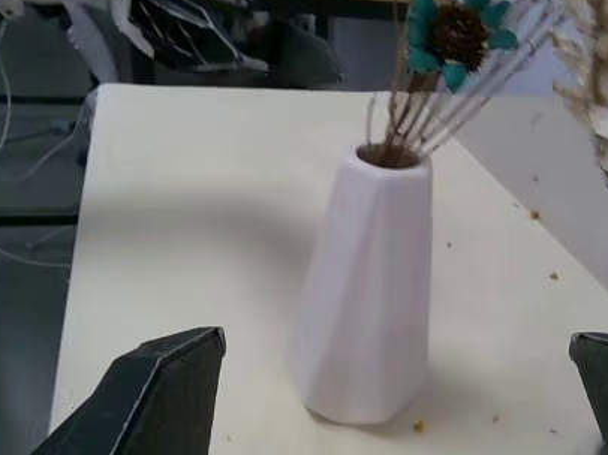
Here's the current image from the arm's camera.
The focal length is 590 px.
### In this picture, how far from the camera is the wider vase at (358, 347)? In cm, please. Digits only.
29.4

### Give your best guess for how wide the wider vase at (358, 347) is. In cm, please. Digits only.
6.3

